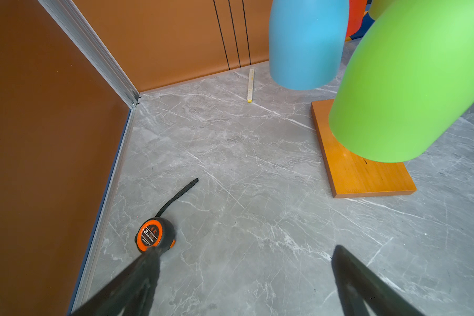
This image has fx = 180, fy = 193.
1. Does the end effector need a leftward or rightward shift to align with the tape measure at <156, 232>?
left
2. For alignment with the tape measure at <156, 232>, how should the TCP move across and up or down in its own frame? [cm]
left: 14.3cm; down: 14.6cm
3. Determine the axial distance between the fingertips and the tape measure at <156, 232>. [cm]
14.6cm
